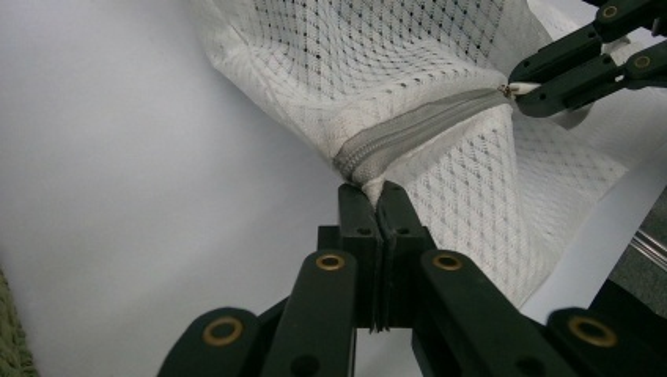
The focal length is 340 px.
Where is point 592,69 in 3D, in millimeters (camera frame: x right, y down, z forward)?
(116, -54, 152)

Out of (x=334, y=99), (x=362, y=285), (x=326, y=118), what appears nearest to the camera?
(x=362, y=285)

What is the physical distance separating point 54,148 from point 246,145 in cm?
9.0

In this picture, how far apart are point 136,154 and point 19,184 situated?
4.7 centimetres

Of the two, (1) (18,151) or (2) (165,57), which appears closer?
(1) (18,151)

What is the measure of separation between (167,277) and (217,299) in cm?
2.3

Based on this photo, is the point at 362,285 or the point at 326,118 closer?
the point at 362,285

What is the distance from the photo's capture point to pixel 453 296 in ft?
0.198

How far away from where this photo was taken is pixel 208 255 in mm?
144

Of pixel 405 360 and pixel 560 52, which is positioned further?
pixel 560 52

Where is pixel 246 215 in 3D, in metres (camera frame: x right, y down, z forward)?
(-0.041, 0.013, 0.158)

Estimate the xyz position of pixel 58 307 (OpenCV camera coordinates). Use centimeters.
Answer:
(-10.1, 4.3, 12.4)

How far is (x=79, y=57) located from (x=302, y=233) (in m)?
0.176

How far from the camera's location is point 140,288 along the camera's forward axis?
0.434 feet

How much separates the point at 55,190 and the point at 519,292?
0.201 metres

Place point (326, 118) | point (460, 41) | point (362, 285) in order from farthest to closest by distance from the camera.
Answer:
1. point (460, 41)
2. point (326, 118)
3. point (362, 285)

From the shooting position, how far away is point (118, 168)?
0.162m

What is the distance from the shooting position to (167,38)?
0.225m

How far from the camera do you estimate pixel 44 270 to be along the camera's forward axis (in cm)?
13.1

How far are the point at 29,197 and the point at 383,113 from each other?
0.155 metres

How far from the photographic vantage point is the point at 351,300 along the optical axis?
0.198 feet

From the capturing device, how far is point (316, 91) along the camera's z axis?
6.18 inches

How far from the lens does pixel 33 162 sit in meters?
0.157
